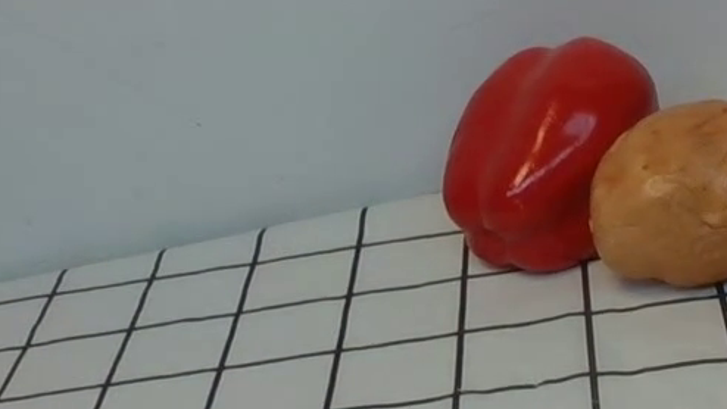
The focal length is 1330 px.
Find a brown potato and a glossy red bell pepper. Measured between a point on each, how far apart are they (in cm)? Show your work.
Brown potato: at (724, 189), depth ~ 44.2 cm
Glossy red bell pepper: at (548, 150), depth ~ 48.1 cm
Offset in the image plane ~ 5.6 cm
Depth offset = 48.1 - 44.2 = 3.9 cm
Total distance = sqrt(offset in the image plane**2 + depth offset**2) = sqrt(5.6**2 + 3.9**2) = 6.8 cm
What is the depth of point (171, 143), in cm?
59.0
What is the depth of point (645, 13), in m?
0.555
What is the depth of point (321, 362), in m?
0.492
